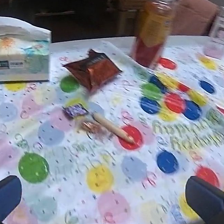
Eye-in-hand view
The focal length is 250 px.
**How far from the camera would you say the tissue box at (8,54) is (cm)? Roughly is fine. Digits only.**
41

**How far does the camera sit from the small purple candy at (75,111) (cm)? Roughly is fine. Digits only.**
43

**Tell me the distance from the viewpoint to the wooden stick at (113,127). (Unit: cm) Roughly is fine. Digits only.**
42

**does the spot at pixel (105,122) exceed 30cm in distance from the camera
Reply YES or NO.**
YES.

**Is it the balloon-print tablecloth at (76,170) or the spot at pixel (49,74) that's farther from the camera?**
spot at pixel (49,74)

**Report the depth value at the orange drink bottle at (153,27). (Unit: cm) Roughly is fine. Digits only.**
48

